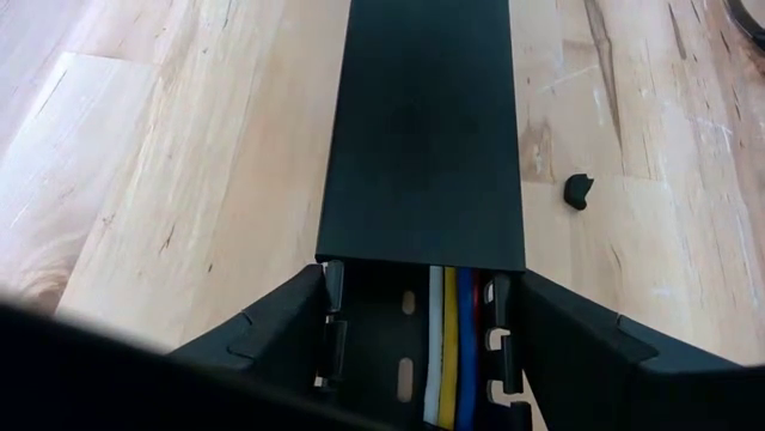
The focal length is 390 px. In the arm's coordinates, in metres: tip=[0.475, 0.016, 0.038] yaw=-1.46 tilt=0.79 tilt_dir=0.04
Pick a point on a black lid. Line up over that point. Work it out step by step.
Black lid: pixel (423, 186)
Spot straight below the gripper: (421, 287)
Error right in the picture ≈ -0.002 m
Error up in the picture ≈ 0.019 m
Picture right, in the arm's axes = (cos(yaw), sin(yaw)) = (cos(-1.46), sin(-1.46)) = (0.111, -0.994)
Picture up, in the arm's axes = (-sin(yaw), cos(yaw)) = (0.994, 0.111)
Move = error right × picture right + error up × picture up = -0.002 × (0.111, -0.994) + 0.019 × (0.994, 0.111) = (0.019, 0.004) m
Goal = tip + move = (0.475, 0.016) + (0.019, 0.004) = (0.494, 0.020) m
Length of the move = √(0.019² + 0.004²) = 0.019 m
Lined up before moving (within 0.02 m)? 0.019 < 0.02, so yes
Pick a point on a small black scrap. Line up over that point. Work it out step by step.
Small black scrap: pixel (577, 187)
Spot straight below the gripper: (421, 287)
Error right in the picture ≈ 0.068 m
Error up in the picture ≈ 0.047 m
Picture right, in the arm's axes = (cos(yaw), sin(yaw)) = (cos(-1.46), sin(-1.46)) = (0.111, -0.994)
Picture up, in the arm's axes = (-sin(yaw), cos(yaw)) = (0.994, 0.111)
Move = error right × picture right + error up × picture up = 0.068 × (0.111, -0.994) + 0.047 × (0.994, 0.111) = (0.054, -0.062) m
Goal = tip + move = (0.475, 0.016) + (0.054, -0.062) = (0.529, -0.046) m
Length of the move = √(0.054² + (-0.062)²) = 0.082 m
Lined up before moving (within 0.02 m)? 0.082 ≥ 0.02, so no
